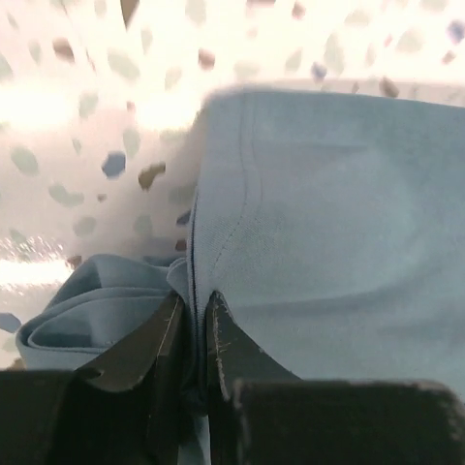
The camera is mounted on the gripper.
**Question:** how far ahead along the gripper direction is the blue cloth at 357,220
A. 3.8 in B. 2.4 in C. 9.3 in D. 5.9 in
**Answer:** B

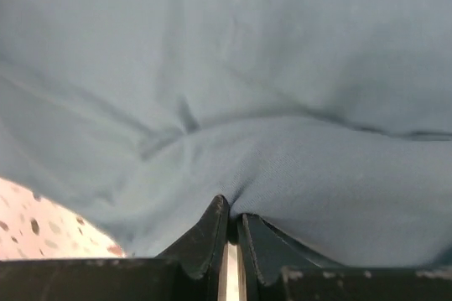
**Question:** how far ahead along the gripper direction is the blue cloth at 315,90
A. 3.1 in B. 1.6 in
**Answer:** A

